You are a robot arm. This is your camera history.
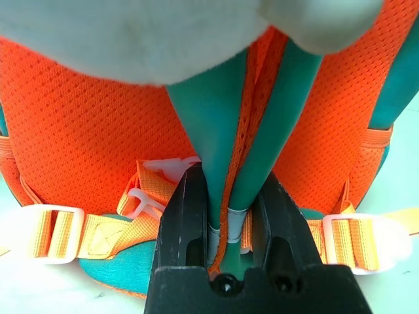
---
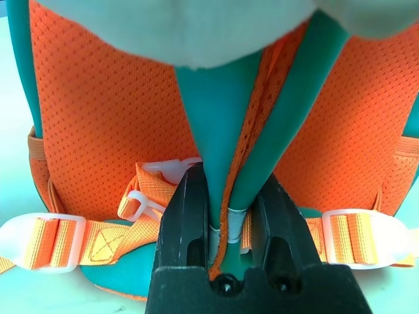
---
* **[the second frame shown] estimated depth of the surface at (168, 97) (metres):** 0.119
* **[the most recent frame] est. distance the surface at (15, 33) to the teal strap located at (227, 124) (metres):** 0.102
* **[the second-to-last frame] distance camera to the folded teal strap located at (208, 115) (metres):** 0.078
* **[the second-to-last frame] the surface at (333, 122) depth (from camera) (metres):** 0.116
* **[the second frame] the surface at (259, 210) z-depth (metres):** 0.090
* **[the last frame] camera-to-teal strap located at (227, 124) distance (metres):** 0.081
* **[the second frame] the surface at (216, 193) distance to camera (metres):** 0.093
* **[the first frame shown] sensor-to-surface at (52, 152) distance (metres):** 0.130
